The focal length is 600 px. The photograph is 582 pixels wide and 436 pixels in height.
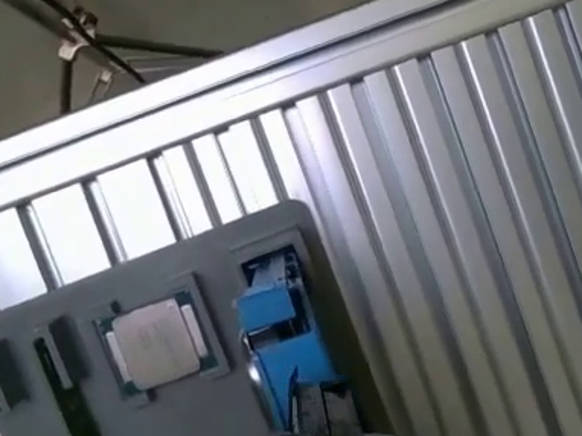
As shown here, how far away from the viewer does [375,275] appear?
1.109 feet

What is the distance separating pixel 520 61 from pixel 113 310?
0.862 feet

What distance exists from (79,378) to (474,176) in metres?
0.24

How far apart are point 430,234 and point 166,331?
155mm

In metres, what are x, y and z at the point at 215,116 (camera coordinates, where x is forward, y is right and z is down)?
(0.331, -0.042, -0.056)

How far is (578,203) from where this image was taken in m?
0.34

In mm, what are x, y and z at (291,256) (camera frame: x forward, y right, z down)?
(299, 0, 19)

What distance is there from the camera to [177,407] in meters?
0.33

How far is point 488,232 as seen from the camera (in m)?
0.34

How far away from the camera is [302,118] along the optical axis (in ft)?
1.09

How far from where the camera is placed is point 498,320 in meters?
0.34

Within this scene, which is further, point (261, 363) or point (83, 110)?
point (83, 110)

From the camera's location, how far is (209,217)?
333 millimetres

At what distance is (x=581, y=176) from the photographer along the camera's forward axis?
340mm

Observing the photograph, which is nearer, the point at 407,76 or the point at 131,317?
the point at 131,317

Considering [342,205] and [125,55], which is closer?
[342,205]

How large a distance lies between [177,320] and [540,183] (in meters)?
0.22
